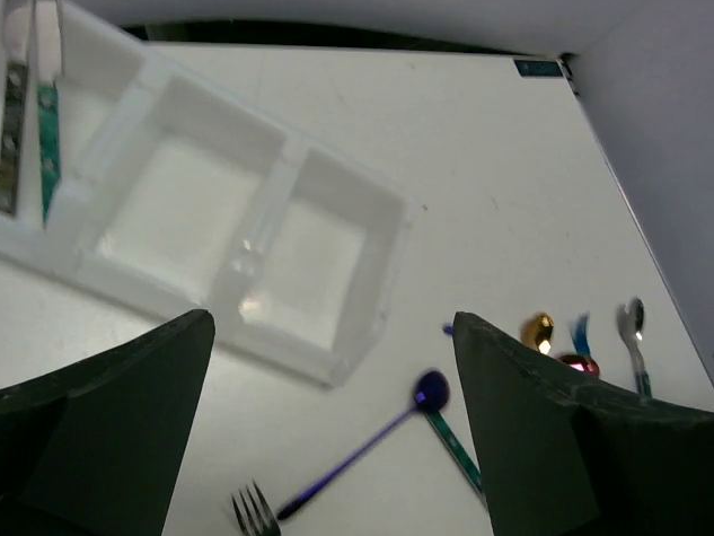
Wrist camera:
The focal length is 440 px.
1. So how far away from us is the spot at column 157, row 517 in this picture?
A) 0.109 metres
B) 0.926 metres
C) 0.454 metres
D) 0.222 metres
A) 0.109 metres
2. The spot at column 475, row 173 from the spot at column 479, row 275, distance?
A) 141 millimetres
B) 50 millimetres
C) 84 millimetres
A) 141 millimetres
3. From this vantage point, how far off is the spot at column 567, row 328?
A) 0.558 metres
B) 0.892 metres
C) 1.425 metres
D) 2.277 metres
A) 0.558 metres
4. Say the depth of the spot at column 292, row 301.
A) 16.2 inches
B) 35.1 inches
A) 16.2 inches
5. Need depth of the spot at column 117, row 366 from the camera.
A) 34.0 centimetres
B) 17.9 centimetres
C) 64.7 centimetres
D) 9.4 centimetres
D) 9.4 centimetres
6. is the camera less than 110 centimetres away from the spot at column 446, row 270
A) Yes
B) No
A) Yes
